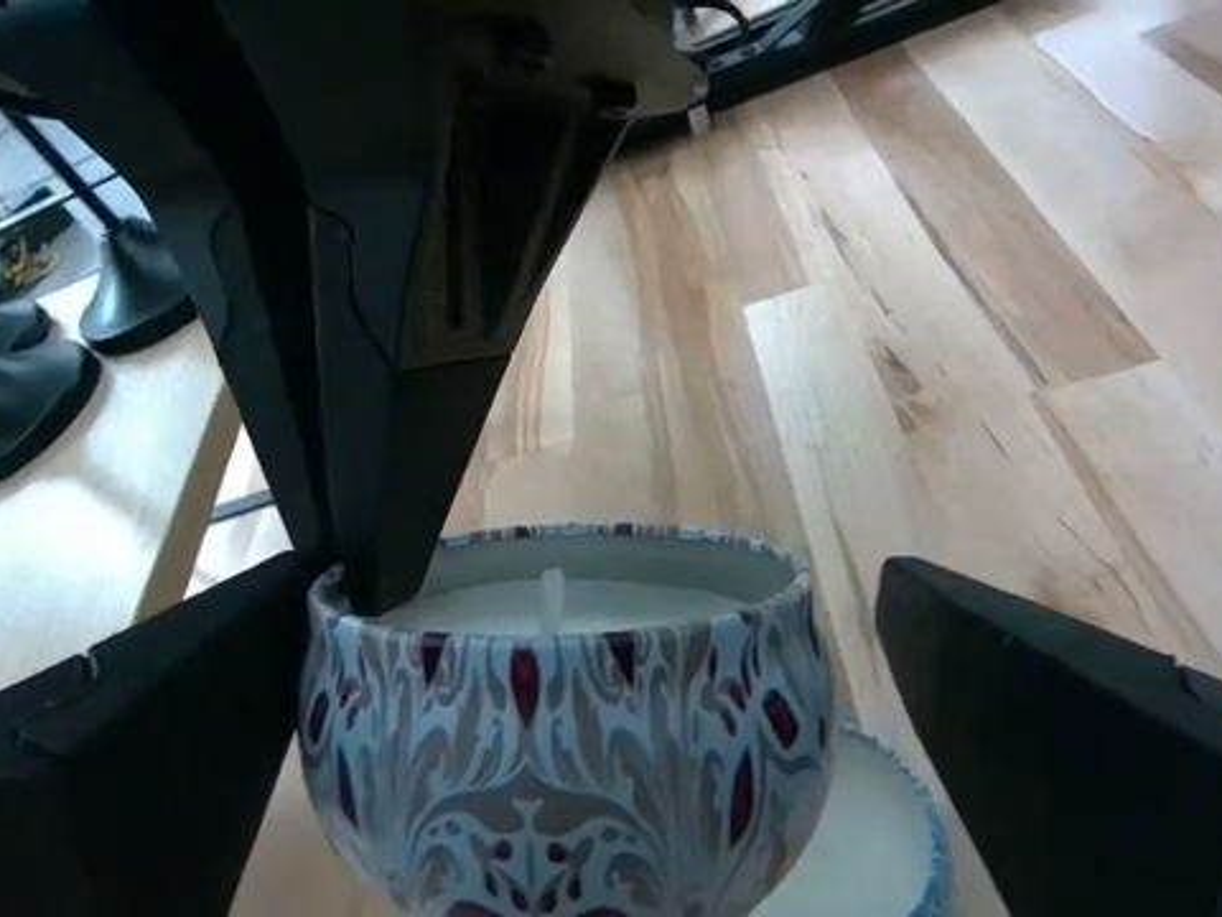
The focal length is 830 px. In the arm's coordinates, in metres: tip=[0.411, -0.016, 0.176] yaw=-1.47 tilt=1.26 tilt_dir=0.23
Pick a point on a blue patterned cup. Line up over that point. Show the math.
Blue patterned cup: pixel (566, 742)
Where the gripper would land: (612, 620)
Gap right in the picture ≈ 0.001 m
Gap up in the picture ≈ -0.030 m
Picture right, in the arm's axes = (cos(yaw), sin(yaw)) = (cos(-1.47), sin(-1.47)) = (0.101, -0.995)
Picture up, in the arm's axes = (-sin(yaw), cos(yaw)) = (0.995, 0.101)
Move = gap right × picture right + gap up × picture up = 0.001 × (0.101, -0.995) + (-0.030) × (0.995, 0.101) = (-0.030, -0.004) m
Target = tip + move = (0.411, -0.016) + (-0.030, -0.004) = (0.381, -0.020) m
Distance to move = √((-0.030)² + (-0.004)²) = 0.030 m
Lined up before moving (within 0.02 m)? 0.030 ≥ 0.02, so no
